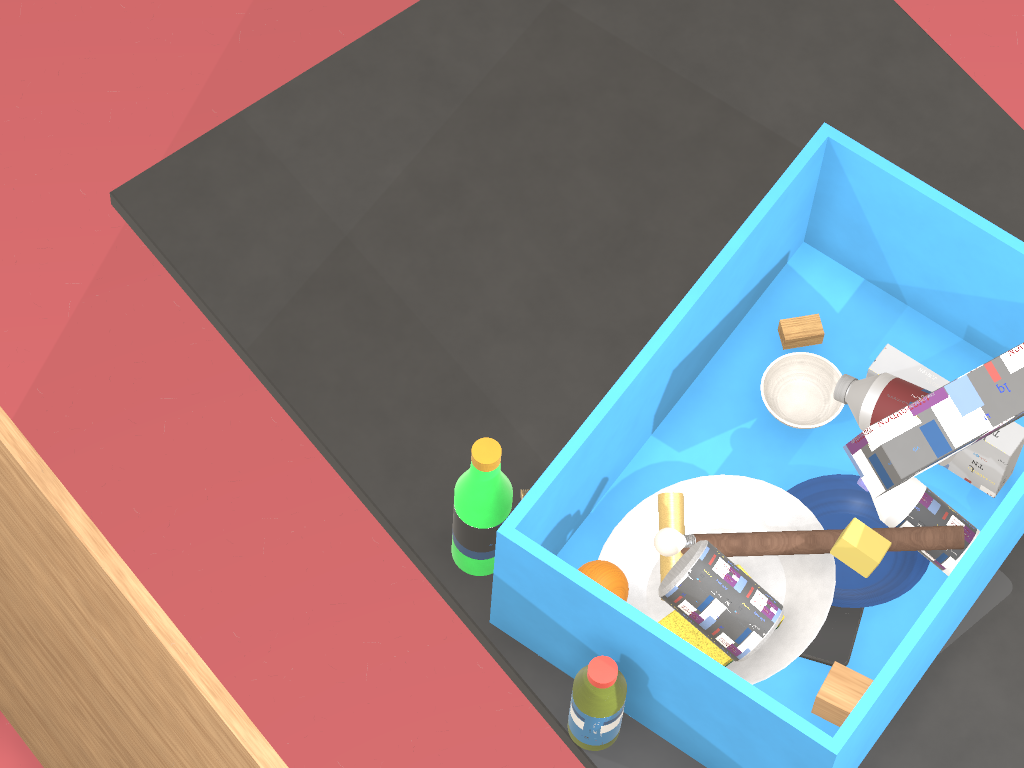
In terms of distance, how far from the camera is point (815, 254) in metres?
3.576

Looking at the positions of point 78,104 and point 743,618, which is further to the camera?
point 78,104

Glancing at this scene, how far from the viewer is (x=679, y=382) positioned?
11.269 ft

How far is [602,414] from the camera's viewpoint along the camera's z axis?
10.576ft

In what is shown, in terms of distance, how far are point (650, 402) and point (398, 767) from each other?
789mm

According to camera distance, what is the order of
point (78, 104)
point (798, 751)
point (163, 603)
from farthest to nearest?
1. point (78, 104)
2. point (163, 603)
3. point (798, 751)

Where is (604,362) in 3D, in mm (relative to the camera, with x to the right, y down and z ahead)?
(101, -24, 3504)

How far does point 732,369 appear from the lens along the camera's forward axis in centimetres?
350.2

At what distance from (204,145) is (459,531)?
601mm

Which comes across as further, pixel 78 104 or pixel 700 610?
pixel 78 104

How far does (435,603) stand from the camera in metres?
4.053

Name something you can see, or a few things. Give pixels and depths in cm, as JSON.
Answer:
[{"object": "block", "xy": [801, 331], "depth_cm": 350.4}, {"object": "bulb", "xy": [672, 541], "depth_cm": 326.2}]

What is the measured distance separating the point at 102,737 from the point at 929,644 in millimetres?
902

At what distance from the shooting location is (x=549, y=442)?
3454 millimetres

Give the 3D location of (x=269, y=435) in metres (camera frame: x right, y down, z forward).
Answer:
(-0.315, 0.067, 4.158)

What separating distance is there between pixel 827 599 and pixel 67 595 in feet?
2.537

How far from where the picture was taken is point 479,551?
3.322 metres

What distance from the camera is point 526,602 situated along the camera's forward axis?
3.248 metres
